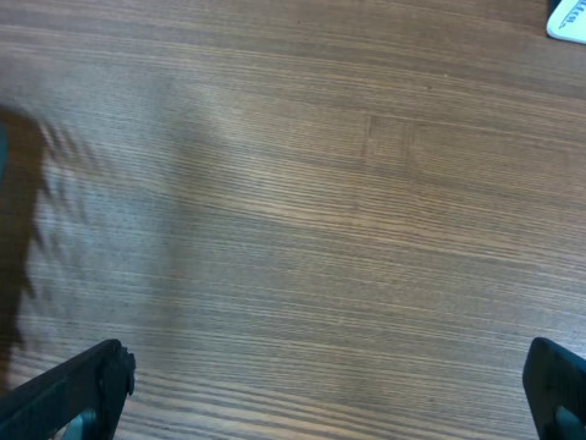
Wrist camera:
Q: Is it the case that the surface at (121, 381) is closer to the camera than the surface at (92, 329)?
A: Yep.
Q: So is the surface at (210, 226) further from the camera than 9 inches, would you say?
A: Yep.
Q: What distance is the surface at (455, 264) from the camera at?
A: Roughly 11.5 inches.
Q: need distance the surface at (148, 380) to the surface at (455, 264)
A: Roughly 9.3 inches.
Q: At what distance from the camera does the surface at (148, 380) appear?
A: Roughly 11.0 inches.
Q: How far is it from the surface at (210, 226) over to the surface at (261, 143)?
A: Roughly 3.0 inches.
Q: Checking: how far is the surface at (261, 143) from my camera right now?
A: Roughly 12.4 inches.
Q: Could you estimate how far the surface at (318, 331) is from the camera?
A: Roughly 11.2 inches.
